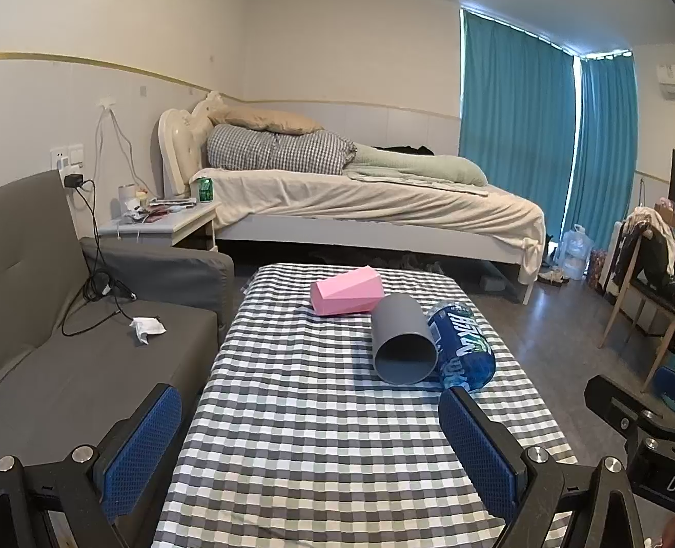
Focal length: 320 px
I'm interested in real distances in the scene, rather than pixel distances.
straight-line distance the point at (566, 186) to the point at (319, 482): 3.97 metres
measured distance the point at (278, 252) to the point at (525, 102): 3.05 metres
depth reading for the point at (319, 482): 0.21 metres
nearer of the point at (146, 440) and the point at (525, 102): the point at (146, 440)
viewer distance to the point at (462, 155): 2.83 metres
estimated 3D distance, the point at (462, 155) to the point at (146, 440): 3.29 metres
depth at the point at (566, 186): 2.86 metres
